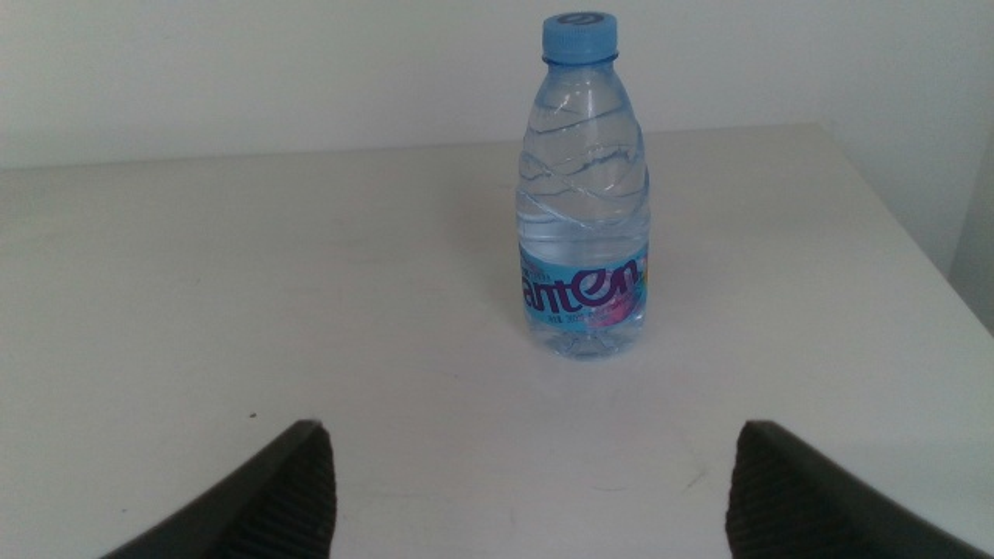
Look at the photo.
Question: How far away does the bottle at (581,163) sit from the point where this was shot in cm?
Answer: 30.5 centimeters

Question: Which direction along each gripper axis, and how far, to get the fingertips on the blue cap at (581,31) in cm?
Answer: 2.7 centimeters right, 6.6 centimeters up, 19.7 centimeters forward

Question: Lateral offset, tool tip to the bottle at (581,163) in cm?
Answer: 3.0 centimeters right

